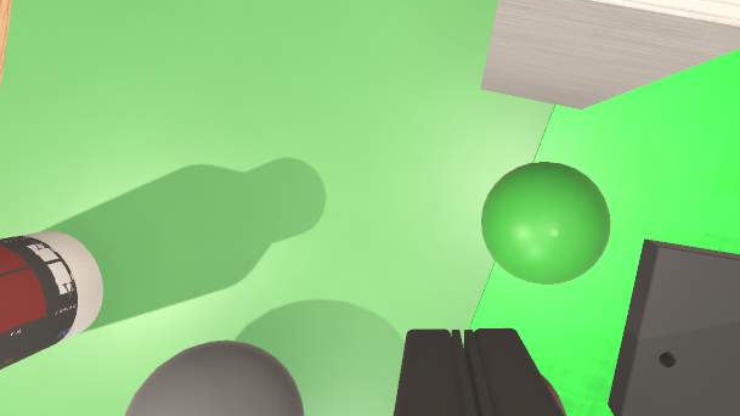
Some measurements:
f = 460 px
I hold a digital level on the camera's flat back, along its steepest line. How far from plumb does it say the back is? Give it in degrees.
76
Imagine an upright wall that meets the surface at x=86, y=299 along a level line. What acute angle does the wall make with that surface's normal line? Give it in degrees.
90
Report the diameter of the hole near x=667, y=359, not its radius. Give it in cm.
0.6
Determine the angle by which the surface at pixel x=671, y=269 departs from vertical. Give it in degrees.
90
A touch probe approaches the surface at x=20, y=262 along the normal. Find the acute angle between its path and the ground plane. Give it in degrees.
0
